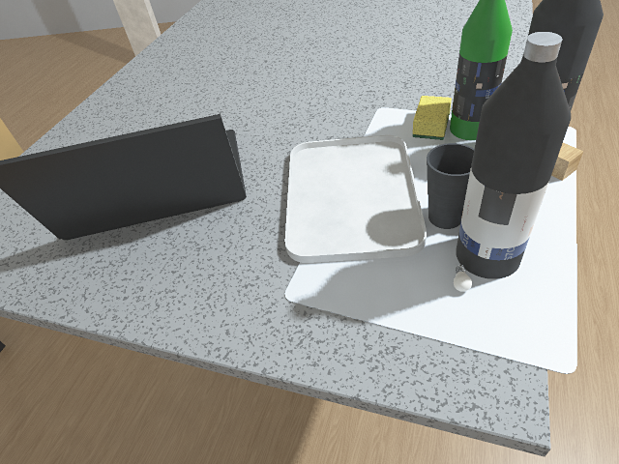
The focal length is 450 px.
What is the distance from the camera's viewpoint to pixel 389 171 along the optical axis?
31.28 inches

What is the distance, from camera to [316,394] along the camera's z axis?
0.552m

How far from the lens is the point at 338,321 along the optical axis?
23.67 inches

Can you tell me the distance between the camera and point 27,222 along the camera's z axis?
0.816 m

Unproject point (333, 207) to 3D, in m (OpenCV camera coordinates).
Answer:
(0.039, -0.041, 0.747)

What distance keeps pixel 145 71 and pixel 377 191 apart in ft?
2.581

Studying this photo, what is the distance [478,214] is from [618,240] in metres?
1.594

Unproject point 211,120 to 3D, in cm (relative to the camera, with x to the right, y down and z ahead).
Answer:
(-13.3, -15.1, 61.1)

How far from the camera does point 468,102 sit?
78.5 cm

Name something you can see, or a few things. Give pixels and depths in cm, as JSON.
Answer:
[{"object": "cup", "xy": [448, 186], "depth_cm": 61.9}, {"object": "sponge", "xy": [431, 117], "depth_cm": 83.3}, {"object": "laptop", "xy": [128, 178], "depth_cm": 67.2}, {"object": "bulb", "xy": [461, 279], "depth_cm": 59.5}]

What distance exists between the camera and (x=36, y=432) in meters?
1.506

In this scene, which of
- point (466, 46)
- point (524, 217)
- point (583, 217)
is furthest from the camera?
point (583, 217)

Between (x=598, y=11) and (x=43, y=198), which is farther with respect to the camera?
(x=43, y=198)

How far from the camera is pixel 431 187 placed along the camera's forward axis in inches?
25.36

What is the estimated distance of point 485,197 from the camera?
532 millimetres

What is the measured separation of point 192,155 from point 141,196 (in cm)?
12.4

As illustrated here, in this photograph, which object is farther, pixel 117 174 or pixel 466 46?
pixel 466 46

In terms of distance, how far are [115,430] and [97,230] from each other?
1005 mm
